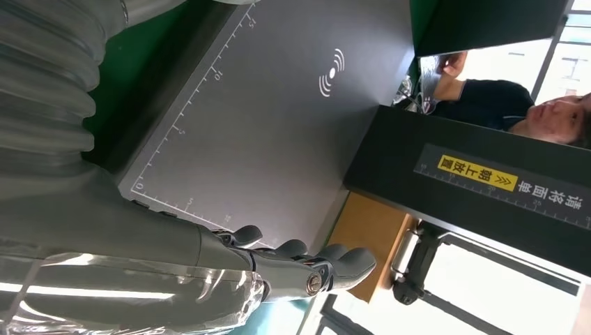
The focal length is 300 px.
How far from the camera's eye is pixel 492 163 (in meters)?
0.399

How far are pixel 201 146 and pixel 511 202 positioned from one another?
38.0 cm

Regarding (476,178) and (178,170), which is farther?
(476,178)

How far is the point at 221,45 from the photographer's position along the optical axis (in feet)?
0.716

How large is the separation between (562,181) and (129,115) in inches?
18.38

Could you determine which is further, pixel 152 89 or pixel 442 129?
pixel 442 129

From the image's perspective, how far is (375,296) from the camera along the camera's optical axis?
1.820 ft

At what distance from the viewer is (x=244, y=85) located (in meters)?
0.247

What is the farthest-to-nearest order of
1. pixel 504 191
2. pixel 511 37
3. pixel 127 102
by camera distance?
pixel 511 37 > pixel 504 191 > pixel 127 102

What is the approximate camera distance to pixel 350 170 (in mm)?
480

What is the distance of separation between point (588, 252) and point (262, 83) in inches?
15.66

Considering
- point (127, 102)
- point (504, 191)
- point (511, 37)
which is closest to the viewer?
point (127, 102)

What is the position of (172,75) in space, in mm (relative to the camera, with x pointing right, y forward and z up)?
(-83, 204, 66)

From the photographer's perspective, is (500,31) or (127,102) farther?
(500,31)

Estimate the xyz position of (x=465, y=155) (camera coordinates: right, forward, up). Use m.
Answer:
(0.239, 0.416, 0.022)

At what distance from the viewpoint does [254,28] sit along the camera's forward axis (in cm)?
23.6

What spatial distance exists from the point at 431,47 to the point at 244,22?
56.4cm

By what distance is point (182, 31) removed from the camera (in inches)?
8.32

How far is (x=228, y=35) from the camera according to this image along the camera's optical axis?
0.725ft

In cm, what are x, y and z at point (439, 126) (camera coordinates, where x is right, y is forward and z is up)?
(21.6, 44.5, 6.7)

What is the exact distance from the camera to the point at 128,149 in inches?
7.63

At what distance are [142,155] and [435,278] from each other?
10.012 feet

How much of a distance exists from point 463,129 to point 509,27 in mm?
281
